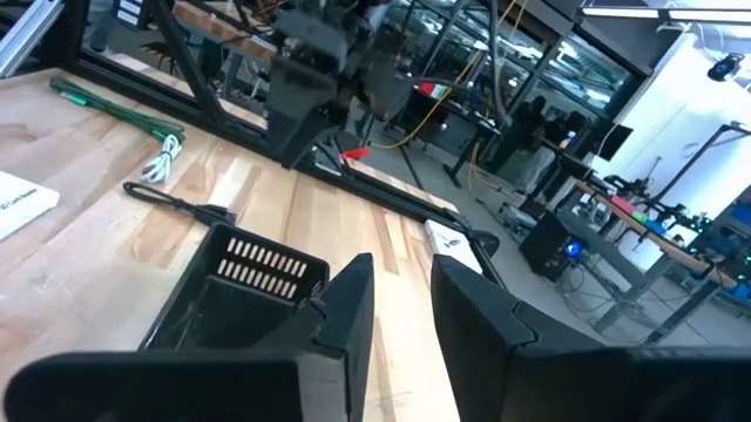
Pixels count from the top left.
Q: Determine the left-right offset of the basket at (251,279) from the fingertips. [millimetres]
A: left 125
Q: How far forward along the approach axis does the white Acer box at (27,199) sit relative to the gripper's fingertips? [millimetres] Leave out the unit.
A: 191
Q: Estimate how much forward motion is left before the fingertips come level with the basket at (251,279). [millimetres] Leave out the unit.
A: 213
Q: By how much, and which way, is the white Acer box at (27,199) off to the side of the gripper? [millimetres]
A: left 290
Q: The basket at (251,279): does the gripper go up or down in its camera picture to point straight at it?
A: down
